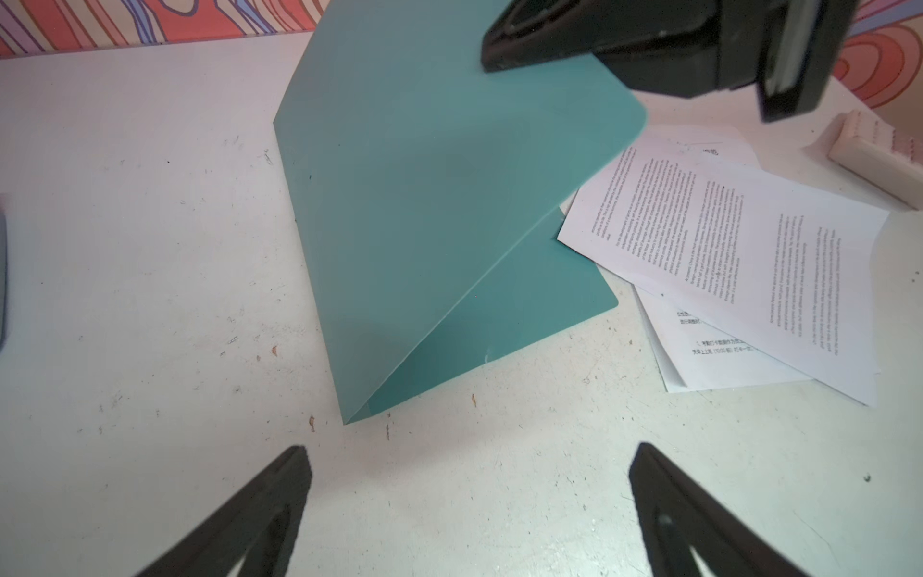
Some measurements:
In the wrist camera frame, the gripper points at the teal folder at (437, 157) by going up.
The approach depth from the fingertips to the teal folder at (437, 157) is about eleven centimetres.
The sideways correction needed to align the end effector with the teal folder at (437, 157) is one centimetre to the left.
